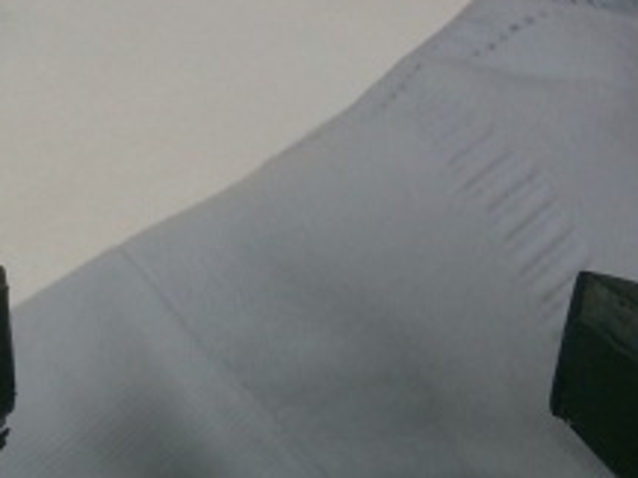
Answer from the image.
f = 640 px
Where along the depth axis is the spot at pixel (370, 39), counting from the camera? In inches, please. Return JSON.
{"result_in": 11.2}
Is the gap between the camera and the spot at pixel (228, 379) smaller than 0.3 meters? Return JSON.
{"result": true}
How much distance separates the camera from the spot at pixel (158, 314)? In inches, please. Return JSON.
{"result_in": 5.8}
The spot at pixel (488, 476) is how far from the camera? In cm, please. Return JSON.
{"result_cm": 13.1}
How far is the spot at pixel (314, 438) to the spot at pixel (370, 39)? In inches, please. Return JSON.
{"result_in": 7.8}
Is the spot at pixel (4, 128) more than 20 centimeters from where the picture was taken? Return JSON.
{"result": true}
